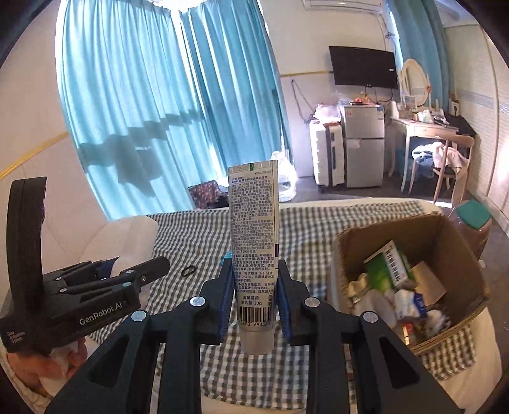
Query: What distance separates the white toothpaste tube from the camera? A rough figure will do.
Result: It's roughly 11cm from the lens.
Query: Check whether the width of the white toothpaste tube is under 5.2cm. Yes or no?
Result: Yes
